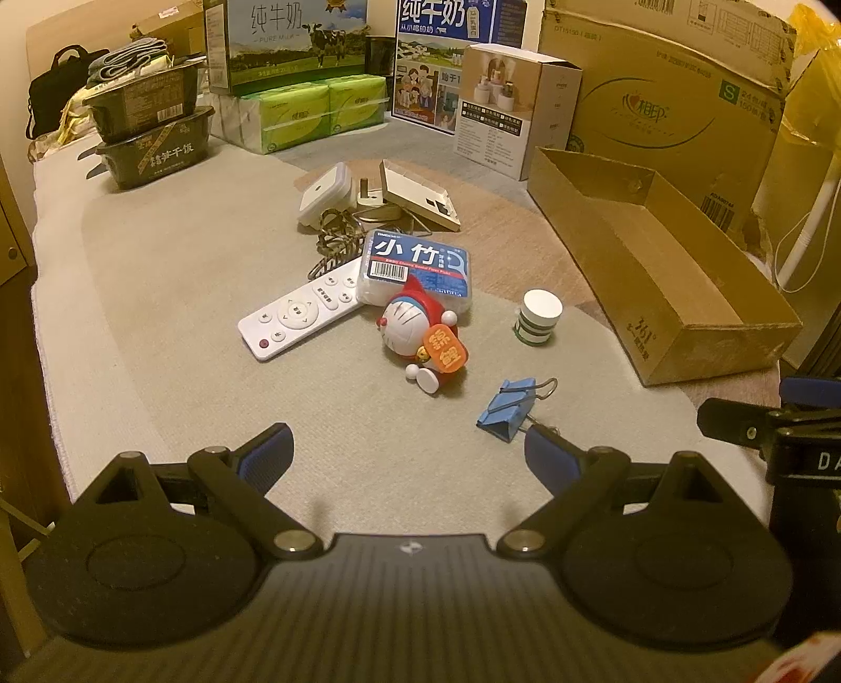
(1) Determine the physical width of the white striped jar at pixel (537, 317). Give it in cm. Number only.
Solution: 3.0
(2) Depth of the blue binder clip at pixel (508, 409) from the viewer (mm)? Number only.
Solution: 230
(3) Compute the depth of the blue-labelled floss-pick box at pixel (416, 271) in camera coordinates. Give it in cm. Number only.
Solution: 28.3
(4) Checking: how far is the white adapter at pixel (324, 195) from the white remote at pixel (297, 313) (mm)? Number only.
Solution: 139
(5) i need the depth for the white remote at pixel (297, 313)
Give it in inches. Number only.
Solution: 11.0
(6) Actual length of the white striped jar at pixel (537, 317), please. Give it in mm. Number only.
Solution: 44
